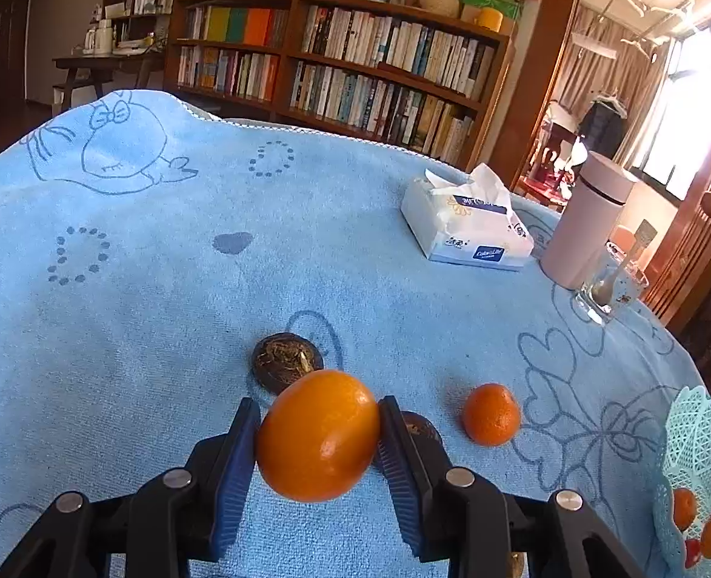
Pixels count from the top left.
The difference in camera distance, the point at (291, 154) minus the point at (90, 302), is 223 millimeters.
Taking the point at (153, 406) as the reference, the point at (183, 325) is farther away by 45 millimeters.
The point at (66, 203) appears at a camera distance of 232 millimeters.
The point at (338, 218) sits 359 millimeters from the camera.
From where the picture was taken, the point at (177, 458) is about 154 millimeters away.
